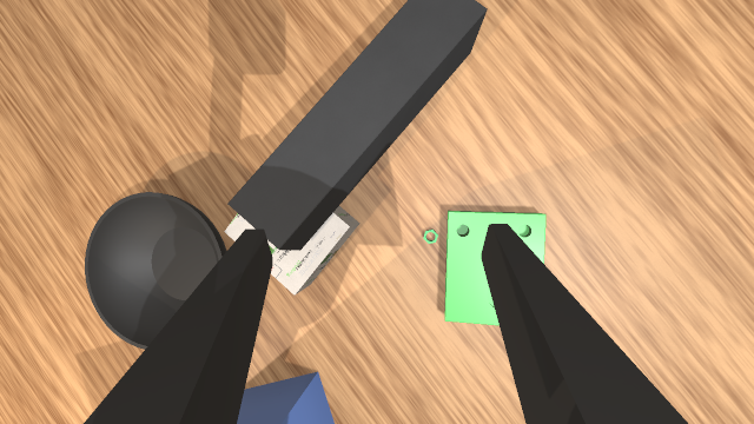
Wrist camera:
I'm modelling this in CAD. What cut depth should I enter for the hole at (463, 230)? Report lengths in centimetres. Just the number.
1.5
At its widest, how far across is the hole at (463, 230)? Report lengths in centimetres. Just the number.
0.9
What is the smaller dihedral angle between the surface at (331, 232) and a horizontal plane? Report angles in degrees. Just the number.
0
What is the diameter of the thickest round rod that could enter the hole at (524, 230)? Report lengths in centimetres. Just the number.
0.9
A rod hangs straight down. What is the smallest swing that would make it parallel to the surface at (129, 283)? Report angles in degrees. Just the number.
46
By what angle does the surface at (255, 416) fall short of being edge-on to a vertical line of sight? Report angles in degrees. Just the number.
0
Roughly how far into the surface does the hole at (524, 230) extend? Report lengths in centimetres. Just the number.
0.7
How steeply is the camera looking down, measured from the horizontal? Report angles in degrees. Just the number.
79
